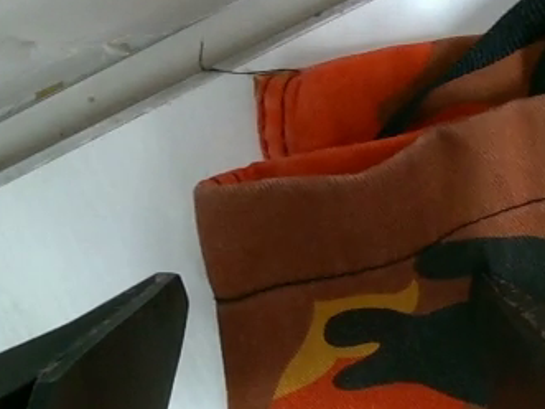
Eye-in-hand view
Q: Depth reading at the spot at pixel (437, 208)? Reply in plain English.
A: I'd say 12.7 cm.
Q: What's the camera depth reading for the spot at pixel (468, 108)? Reply in plain English.
A: The camera is 13.5 cm from the spot at pixel (468, 108).
Q: Camera-to-spot at pixel (56, 305) range? Reply in plain English.
A: Around 16.6 cm.
Q: Who's closer to the camera, the spot at pixel (456, 272) or the spot at pixel (83, 230)? Reply in plain English.
A: The spot at pixel (456, 272), by the look of it.
Q: If I drew a straight line from the spot at pixel (468, 108) to the spot at pixel (437, 208), how long would it be? Reply in plain English.
A: Roughly 2.5 cm in a straight line.
Q: Quick one: depth of the spot at pixel (293, 30)? Reply in plain English.
A: The depth is 15.6 cm.
